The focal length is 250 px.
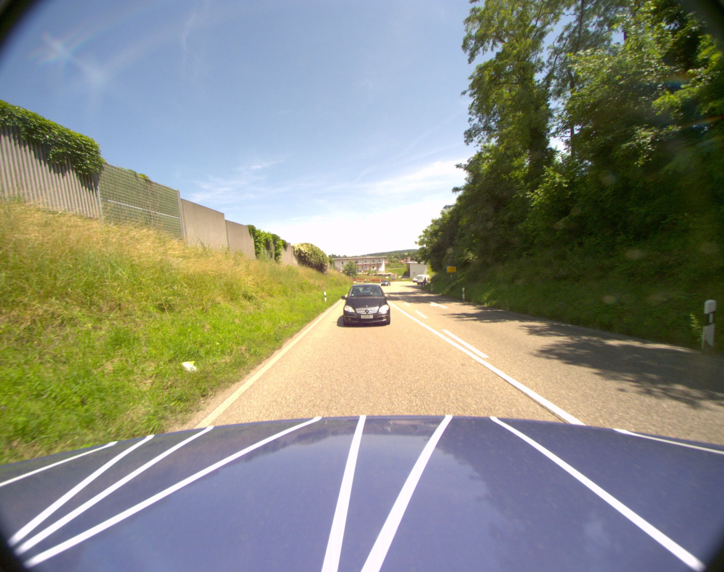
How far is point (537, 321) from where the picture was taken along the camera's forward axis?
31.6ft

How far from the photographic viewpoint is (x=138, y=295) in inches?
230

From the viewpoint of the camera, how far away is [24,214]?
252 inches

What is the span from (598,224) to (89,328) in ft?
53.8

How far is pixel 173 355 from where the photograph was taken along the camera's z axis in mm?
4378

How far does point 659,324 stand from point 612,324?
1.09 m

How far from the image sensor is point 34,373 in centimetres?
318

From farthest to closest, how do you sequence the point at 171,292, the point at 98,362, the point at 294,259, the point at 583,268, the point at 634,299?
the point at 294,259
the point at 583,268
the point at 634,299
the point at 171,292
the point at 98,362

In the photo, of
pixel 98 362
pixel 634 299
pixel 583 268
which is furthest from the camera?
pixel 583 268

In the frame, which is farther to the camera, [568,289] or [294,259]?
[294,259]

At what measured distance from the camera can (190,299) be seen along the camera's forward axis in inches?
284

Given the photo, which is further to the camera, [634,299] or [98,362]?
[634,299]

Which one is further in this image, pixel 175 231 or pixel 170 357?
pixel 175 231

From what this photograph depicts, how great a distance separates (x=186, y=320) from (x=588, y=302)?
502 inches

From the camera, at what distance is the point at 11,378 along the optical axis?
292cm

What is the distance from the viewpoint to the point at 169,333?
5.46 m

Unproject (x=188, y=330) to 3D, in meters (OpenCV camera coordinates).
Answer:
(-4.06, 0.97, 5.91)

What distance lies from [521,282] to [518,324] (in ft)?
24.3

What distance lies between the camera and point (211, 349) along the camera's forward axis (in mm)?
5548

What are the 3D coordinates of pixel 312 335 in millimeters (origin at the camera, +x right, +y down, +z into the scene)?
(-1695, 1574, 8519)

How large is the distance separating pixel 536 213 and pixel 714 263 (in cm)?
791

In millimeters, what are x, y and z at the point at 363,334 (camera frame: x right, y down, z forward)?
(1, 1499, 8374)

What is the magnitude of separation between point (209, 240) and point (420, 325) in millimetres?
16535
